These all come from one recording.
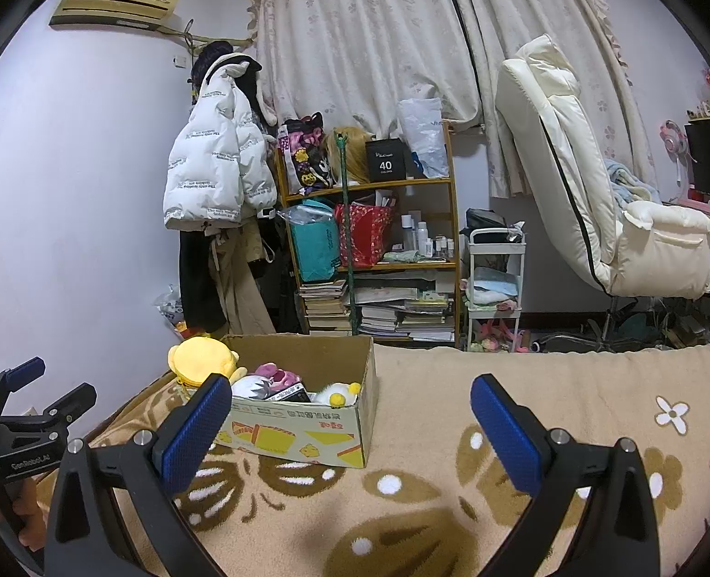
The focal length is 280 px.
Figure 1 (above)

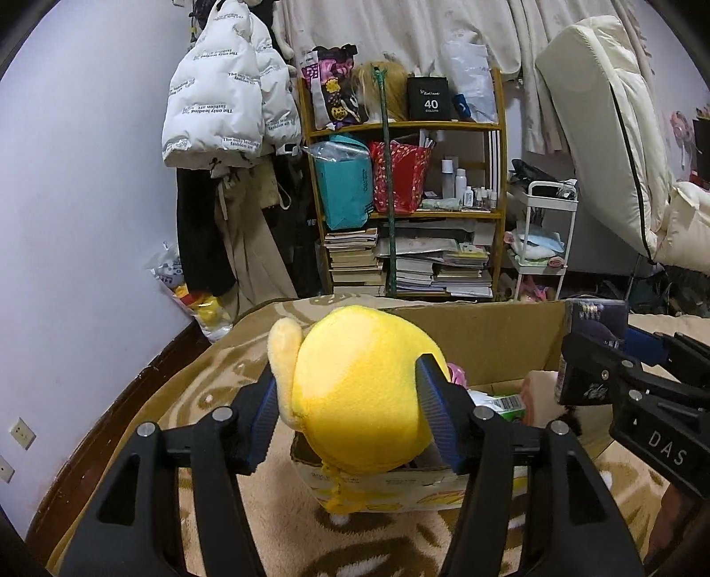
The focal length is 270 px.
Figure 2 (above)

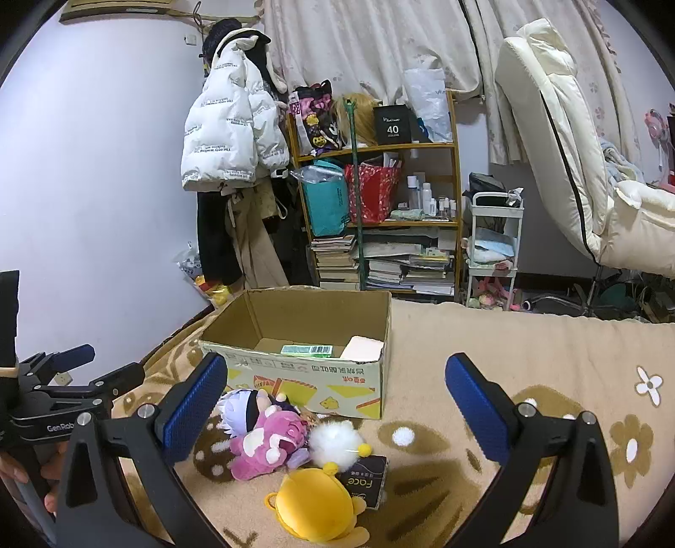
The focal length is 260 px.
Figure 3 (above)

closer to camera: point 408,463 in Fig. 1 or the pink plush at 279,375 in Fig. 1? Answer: point 408,463 in Fig. 1
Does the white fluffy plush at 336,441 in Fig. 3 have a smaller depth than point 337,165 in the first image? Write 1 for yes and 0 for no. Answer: 1
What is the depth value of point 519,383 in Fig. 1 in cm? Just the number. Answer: 39.4
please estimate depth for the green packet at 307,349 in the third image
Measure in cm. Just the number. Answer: 35.8
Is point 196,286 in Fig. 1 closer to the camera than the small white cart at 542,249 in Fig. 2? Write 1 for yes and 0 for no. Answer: 0
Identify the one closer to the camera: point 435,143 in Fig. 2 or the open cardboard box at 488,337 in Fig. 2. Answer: open cardboard box at 488,337 in Fig. 2
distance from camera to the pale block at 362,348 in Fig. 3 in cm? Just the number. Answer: 34.4
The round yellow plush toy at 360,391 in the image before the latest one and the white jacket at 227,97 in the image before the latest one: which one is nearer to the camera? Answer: round yellow plush toy
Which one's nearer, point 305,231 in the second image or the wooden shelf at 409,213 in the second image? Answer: wooden shelf at 409,213 in the second image
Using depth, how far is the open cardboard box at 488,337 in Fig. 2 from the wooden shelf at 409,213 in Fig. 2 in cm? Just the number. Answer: 74.9
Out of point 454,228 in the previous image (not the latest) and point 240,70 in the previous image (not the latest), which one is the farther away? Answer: point 454,228 in the previous image (not the latest)
